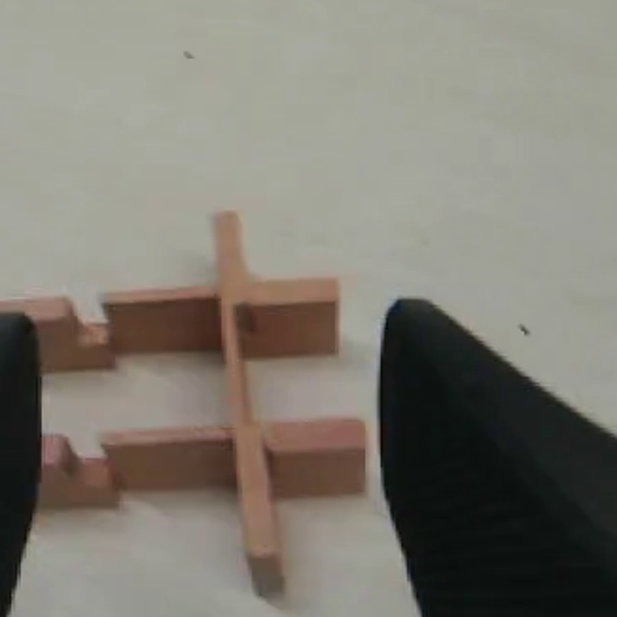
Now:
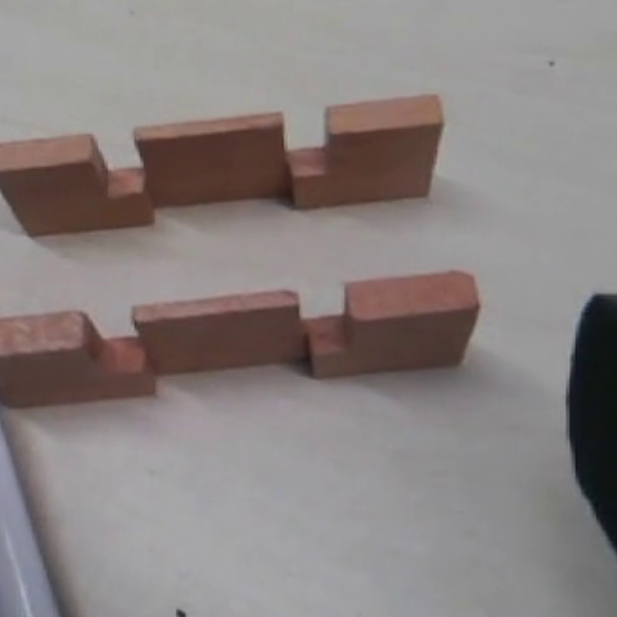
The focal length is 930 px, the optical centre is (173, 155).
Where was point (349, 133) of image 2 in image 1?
[270, 305]
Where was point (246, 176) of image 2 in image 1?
[189, 334]
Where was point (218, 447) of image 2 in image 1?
[165, 559]
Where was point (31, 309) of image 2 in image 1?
hidden
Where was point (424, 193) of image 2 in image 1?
[333, 352]
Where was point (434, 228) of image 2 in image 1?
[338, 376]
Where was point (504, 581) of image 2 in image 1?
out of view
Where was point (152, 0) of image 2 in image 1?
[113, 189]
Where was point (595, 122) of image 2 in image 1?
[461, 291]
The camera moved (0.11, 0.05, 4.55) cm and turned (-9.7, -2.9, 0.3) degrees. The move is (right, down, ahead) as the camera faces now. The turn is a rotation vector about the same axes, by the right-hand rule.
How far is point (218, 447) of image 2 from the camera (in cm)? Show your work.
Match in image 1: (165, 559)
Lens distortion: small
With the camera's turn undone = (165, 559) rotated by (9.7, 2.9, -0.3) degrees = (213, 383)
Disparity in y = 383 - 447 = -64 px
Pixels from centre = 383 - 155 = 228 px
Depth = (focal length * move down - pixels from centre * move ahead) / disparity = (930 * 0.05 - 228 * 4.55) / (-64) = (46.5 - 1037.4) / (-64) = -990.9 / (-64) = 15.5 cm
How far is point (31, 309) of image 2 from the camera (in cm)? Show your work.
Match in image 1: hidden, so can't triangulate
Depth by eye: about 16.8 cm
